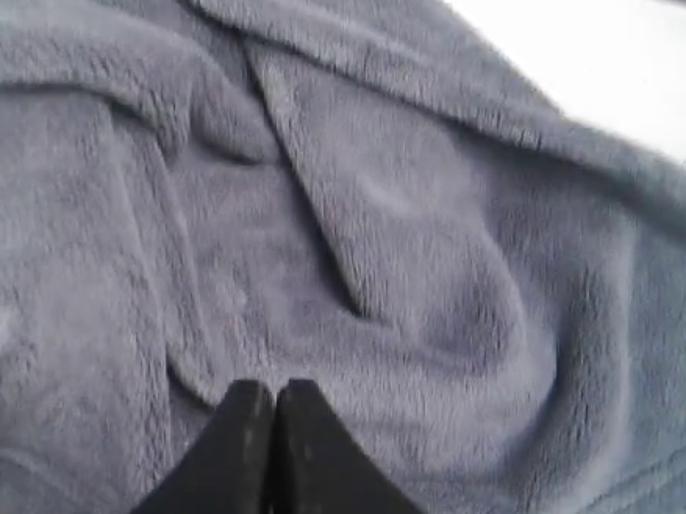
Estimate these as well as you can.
the towel at [102, 167] side relative to gripper (left/right): left
forward reach from the fingertips to the towel at [102, 167]: 12 centimeters
vertical aim offset for the towel at [102, 167], gripper frame: 2 centimeters up
